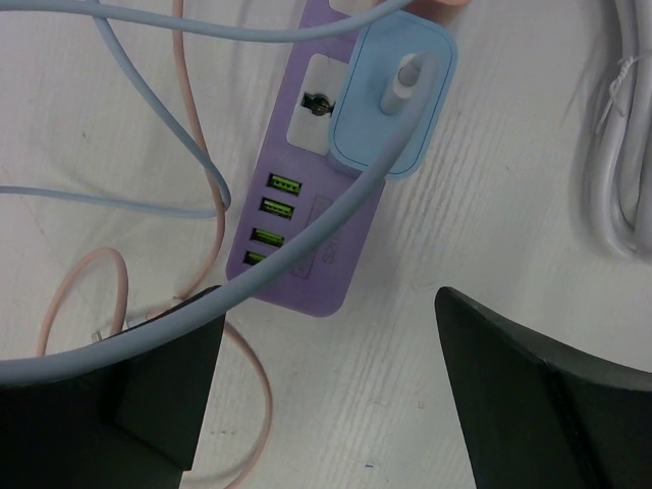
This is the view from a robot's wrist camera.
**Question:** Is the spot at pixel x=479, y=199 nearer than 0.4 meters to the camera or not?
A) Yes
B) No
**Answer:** A) Yes

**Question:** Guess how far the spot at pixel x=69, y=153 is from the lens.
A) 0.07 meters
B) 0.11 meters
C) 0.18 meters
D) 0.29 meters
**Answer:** C) 0.18 meters

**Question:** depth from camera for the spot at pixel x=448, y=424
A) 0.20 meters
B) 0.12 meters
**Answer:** A) 0.20 meters

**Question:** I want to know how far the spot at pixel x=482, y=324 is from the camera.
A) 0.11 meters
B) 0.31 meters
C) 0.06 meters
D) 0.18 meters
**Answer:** A) 0.11 meters

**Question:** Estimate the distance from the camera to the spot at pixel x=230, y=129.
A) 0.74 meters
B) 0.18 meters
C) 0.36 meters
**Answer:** B) 0.18 meters

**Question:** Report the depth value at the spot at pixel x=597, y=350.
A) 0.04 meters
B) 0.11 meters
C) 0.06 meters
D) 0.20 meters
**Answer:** D) 0.20 meters

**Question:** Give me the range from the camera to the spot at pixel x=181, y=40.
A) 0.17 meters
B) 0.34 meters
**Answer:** A) 0.17 meters

